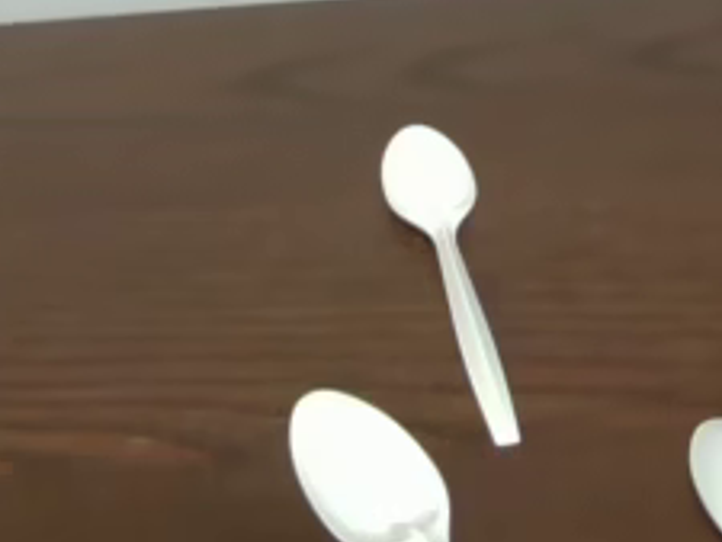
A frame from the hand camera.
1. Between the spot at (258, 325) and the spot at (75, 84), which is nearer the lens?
spot at (258, 325)
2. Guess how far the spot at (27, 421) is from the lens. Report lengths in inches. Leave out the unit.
13.6
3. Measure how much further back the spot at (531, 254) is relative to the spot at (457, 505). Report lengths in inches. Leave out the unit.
3.6
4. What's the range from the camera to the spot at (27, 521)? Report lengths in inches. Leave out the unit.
12.4
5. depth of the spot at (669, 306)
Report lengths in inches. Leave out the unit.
14.7
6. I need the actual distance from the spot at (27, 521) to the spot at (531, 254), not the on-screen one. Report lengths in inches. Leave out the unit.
8.0
